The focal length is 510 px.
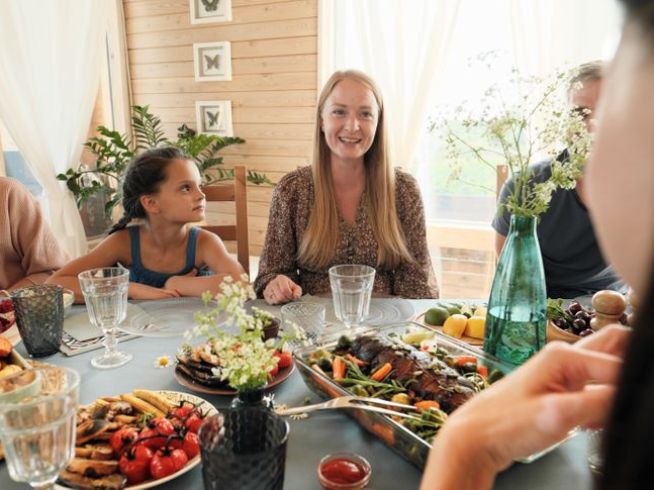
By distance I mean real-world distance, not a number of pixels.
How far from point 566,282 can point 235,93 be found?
9.89 feet

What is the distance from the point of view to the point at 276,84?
3939 mm

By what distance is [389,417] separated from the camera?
83 cm

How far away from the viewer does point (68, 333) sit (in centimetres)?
136

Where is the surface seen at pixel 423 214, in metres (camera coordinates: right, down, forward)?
(0.42, -0.13, 2.20)

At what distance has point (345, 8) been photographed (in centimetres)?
362

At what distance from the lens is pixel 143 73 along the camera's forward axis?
14.7 ft

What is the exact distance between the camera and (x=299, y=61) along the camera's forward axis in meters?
3.83

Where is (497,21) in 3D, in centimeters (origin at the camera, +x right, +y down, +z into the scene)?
(112, -147, 332)

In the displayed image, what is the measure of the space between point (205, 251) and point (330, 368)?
4.46ft

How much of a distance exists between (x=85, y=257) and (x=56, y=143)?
253 cm

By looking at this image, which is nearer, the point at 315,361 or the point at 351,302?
the point at 315,361

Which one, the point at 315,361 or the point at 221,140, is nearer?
the point at 315,361

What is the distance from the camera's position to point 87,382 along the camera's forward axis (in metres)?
1.10

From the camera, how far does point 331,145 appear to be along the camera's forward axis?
86.6 inches

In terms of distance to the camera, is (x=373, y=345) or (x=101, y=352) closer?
(x=373, y=345)

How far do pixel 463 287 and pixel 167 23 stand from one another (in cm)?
325

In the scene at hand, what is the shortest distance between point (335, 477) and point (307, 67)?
138 inches

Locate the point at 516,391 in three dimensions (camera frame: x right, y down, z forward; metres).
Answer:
(0.15, 0.11, 0.39)

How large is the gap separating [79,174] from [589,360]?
4.19m

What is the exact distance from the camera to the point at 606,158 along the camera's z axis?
0.22 meters

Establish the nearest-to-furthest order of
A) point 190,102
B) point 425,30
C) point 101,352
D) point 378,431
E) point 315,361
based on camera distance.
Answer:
point 378,431, point 315,361, point 101,352, point 425,30, point 190,102

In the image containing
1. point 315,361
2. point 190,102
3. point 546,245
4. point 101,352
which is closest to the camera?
point 315,361
